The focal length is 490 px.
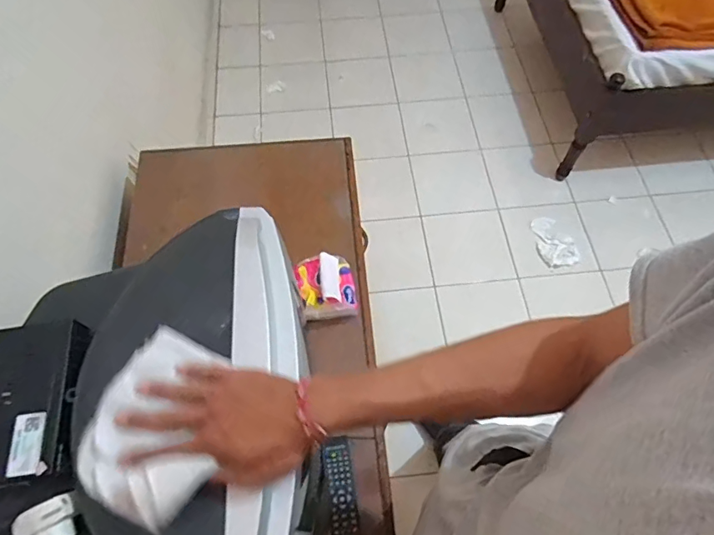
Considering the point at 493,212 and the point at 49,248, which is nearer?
the point at 49,248

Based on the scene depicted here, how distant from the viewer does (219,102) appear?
6.857ft

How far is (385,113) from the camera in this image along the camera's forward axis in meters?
2.04

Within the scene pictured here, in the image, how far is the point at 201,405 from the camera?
470 mm

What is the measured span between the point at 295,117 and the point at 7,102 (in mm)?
1166

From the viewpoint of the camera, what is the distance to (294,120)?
2079 mm

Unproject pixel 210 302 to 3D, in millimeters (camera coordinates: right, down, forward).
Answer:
(-164, 40, 552)

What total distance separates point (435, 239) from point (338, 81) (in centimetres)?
88.3

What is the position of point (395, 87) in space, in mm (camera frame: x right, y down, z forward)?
(169, -785, 2140)

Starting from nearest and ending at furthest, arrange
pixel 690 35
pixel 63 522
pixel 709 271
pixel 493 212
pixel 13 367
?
pixel 709 271, pixel 63 522, pixel 13 367, pixel 690 35, pixel 493 212

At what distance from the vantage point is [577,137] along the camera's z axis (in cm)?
177.7

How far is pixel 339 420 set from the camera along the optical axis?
41.5 centimetres

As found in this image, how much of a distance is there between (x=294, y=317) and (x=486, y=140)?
5.466ft

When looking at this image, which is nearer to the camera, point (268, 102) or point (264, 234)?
point (264, 234)

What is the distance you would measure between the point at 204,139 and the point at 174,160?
1124 mm

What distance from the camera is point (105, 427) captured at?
47.1cm

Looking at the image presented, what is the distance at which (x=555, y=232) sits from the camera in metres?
1.77

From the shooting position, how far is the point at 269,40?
7.560ft

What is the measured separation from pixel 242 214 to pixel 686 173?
1.94 m

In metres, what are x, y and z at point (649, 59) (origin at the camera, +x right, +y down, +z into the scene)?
(0.887, -0.631, 1.492)

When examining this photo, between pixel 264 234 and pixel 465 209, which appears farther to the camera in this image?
pixel 465 209

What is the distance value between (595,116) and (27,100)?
1636 millimetres

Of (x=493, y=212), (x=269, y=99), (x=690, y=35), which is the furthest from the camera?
(x=269, y=99)
